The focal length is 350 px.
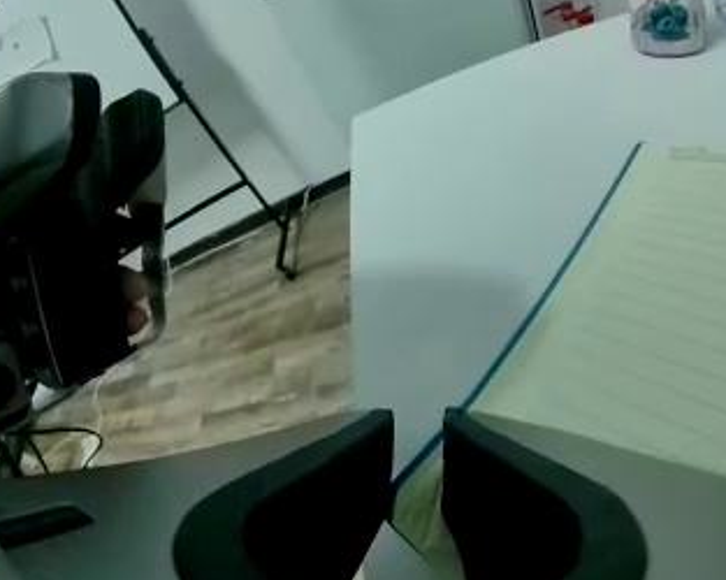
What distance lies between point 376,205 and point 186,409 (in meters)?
1.480

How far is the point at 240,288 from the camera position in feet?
5.642

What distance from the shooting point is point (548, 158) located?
0.559 feet

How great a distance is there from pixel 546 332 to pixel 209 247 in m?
2.172

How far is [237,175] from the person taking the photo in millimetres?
1566

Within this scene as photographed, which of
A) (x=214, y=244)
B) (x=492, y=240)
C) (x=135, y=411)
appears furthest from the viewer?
(x=214, y=244)

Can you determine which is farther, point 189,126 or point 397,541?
point 189,126

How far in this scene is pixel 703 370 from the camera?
8.0 cm

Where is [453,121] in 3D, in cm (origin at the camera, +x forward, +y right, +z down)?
(24.7, 6.9, -13.1)

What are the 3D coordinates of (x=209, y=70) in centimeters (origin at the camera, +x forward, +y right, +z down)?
(135.2, -72.1, -94.9)

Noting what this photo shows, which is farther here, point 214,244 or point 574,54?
point 214,244

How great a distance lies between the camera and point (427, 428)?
0.121 meters

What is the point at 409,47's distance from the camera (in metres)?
1.113

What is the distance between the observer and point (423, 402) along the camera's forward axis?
0.127m

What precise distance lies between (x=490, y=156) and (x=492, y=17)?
129.4cm

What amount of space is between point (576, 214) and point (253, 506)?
16.0 centimetres

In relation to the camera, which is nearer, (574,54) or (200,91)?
(574,54)

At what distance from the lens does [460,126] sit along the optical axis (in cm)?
23.8

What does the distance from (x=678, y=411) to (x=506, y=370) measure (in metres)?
0.058

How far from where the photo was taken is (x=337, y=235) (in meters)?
1.602

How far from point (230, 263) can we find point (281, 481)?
198.3 centimetres

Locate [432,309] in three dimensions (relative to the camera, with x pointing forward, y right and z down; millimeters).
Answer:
(151, 30, 9)

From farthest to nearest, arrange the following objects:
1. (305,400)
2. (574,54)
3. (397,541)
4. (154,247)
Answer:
(305,400) → (574,54) → (154,247) → (397,541)
